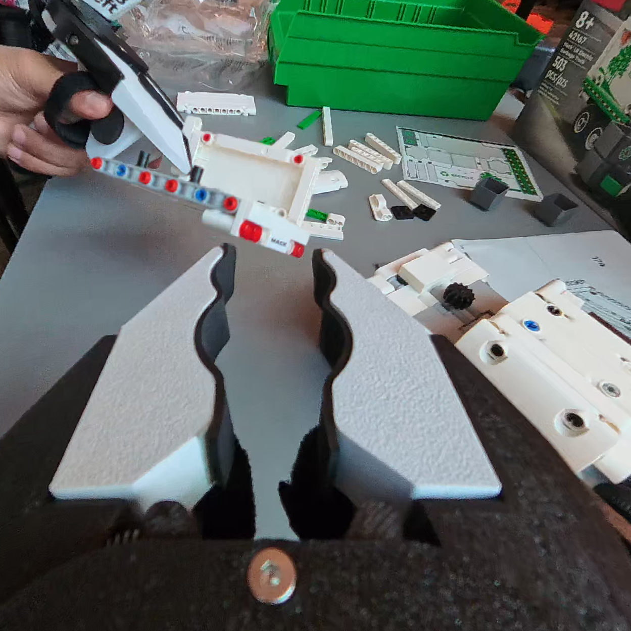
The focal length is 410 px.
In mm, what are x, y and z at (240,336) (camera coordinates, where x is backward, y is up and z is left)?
(-260, -13, 49)

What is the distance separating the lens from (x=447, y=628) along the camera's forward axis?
1.91 inches

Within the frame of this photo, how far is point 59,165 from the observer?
0.279 m

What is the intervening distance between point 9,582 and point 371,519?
0.159 ft

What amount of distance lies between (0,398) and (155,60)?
1.488 feet

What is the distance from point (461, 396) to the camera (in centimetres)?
8.2

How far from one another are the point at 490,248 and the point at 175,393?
13.10 inches

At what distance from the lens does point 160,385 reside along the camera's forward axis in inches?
3.12

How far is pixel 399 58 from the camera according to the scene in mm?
451

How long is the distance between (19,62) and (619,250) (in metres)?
0.491

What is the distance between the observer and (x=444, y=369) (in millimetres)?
88

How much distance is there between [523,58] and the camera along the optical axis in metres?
0.471

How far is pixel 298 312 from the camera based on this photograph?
0.924ft

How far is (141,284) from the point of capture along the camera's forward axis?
0.272 metres

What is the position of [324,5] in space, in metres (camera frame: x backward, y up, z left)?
(-0.563, 0.444, -0.010)

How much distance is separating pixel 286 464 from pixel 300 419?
27 mm

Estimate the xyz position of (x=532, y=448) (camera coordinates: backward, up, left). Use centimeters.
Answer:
(-7.4, -2.2, -3.6)
